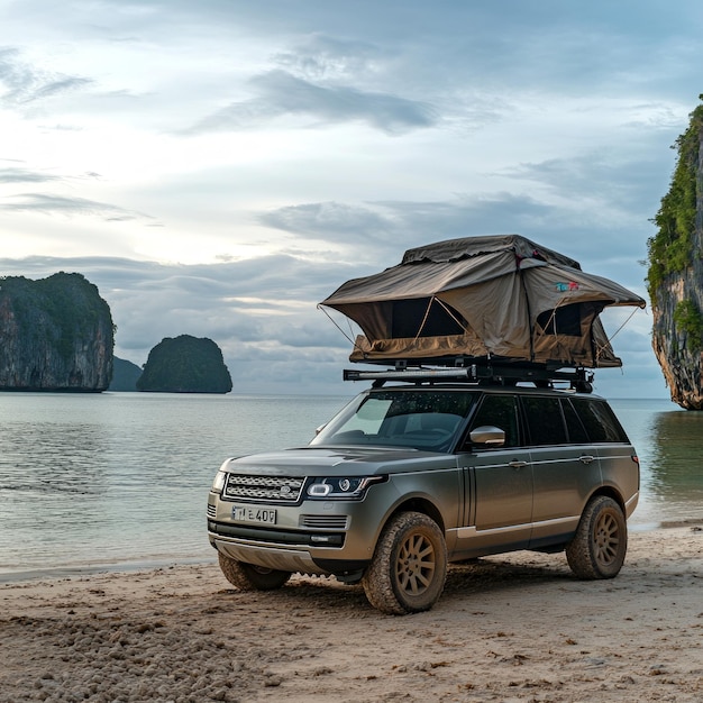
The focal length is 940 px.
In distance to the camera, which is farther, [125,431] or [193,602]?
[125,431]

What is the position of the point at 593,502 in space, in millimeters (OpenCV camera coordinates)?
(2492, 1555, 9648)

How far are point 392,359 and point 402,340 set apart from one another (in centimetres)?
23

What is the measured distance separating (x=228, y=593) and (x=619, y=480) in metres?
4.31

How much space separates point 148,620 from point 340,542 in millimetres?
1629

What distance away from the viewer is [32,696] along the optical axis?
5.15 meters

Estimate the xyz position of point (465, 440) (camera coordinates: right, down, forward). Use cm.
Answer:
(101, 79, 827)

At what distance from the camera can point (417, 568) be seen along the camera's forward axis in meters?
7.68

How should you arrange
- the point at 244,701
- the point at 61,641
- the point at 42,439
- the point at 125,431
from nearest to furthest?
the point at 244,701 → the point at 61,641 → the point at 42,439 → the point at 125,431

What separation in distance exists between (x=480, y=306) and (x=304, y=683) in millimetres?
4678

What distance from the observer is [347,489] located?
733 centimetres

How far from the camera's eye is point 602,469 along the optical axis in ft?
32.1

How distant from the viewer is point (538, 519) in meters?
8.92

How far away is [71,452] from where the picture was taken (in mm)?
41906

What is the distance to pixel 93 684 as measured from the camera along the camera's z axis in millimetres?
5379

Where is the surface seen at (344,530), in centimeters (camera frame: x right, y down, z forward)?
(-6, 138, 722)

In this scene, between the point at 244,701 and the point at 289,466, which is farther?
the point at 289,466

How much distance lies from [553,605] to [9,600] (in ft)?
17.0

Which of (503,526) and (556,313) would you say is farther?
(556,313)

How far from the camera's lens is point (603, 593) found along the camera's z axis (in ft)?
29.0

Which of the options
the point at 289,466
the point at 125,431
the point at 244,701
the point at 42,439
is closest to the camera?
the point at 244,701

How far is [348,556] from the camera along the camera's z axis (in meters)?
7.24

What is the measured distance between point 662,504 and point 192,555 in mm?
12542
